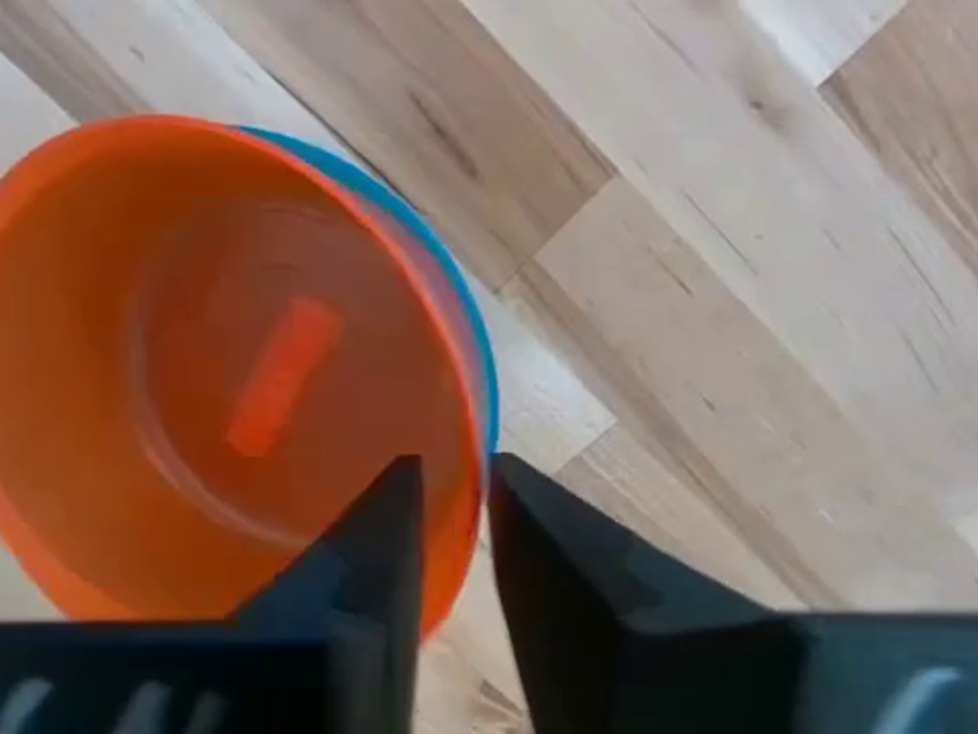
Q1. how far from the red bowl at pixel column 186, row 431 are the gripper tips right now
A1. roughly 65 mm

